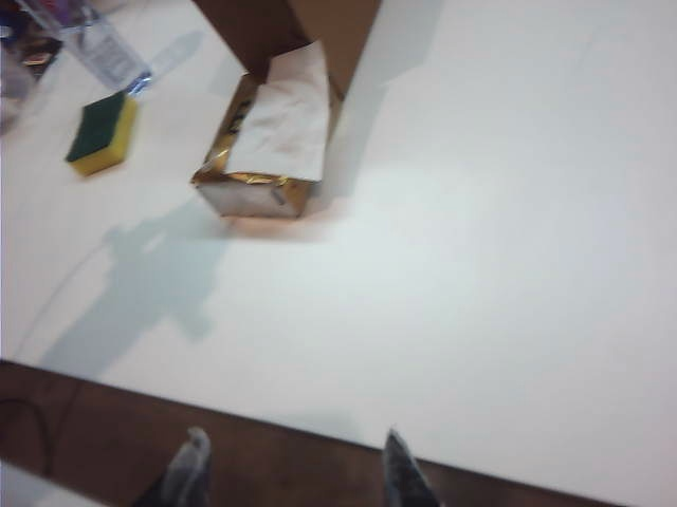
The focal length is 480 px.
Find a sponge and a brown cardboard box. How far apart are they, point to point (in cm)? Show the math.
Sponge: pixel (99, 145), depth ≈ 60.0 cm
Brown cardboard box: pixel (259, 29), depth ≈ 43.9 cm
Difference across the image ≈ 23.7 cm
Depth difference = 60.0 − 43.9 = 16.1 cm
Straight-line distance = √(difference across the image² + depth difference²) = √(23.7² + 16.1²) = 28.7 cm
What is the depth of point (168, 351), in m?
0.43
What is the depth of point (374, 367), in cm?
34.7
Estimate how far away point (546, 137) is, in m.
0.38
